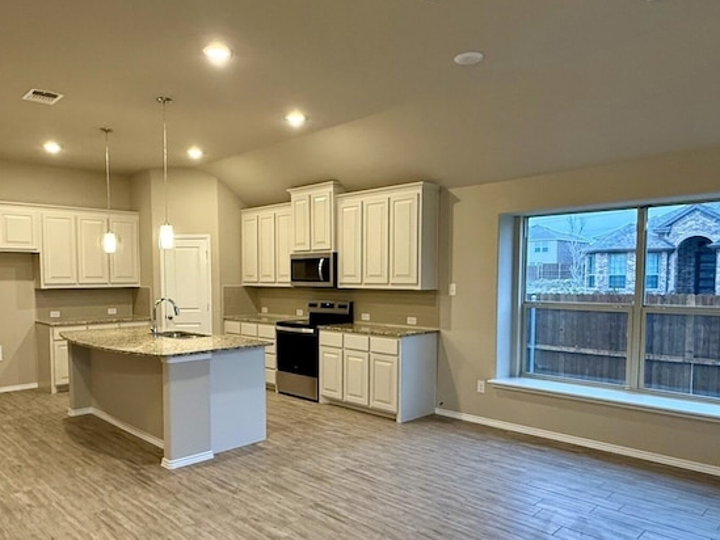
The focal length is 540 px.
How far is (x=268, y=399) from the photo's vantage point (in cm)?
642

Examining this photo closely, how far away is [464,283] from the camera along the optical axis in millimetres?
5594

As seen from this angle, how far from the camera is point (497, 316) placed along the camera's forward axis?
5368 millimetres

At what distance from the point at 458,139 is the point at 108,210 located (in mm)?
4858

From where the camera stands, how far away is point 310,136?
5573 mm

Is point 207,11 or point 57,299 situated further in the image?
point 57,299

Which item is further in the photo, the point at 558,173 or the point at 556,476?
the point at 558,173

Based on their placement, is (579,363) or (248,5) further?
(579,363)

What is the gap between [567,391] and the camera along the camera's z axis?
4.91 meters

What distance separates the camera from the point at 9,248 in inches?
246

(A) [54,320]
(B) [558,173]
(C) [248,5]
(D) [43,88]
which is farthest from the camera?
(A) [54,320]

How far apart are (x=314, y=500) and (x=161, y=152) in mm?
4513

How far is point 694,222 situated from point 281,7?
364 centimetres

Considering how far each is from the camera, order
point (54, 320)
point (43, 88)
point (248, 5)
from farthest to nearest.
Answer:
point (54, 320) → point (43, 88) → point (248, 5)

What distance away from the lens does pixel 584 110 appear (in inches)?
167

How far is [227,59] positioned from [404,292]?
11.0 ft

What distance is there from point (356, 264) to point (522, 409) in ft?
7.56

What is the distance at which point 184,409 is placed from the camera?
394 cm

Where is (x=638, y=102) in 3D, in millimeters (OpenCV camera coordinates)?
(1884, -1127, 4021)

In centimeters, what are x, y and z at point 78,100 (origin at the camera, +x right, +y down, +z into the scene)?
(-228, -134, 424)

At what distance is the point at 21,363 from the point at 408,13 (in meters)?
6.36

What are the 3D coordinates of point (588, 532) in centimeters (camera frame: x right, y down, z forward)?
(129, 152, 313)

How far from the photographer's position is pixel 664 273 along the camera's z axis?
4754 mm
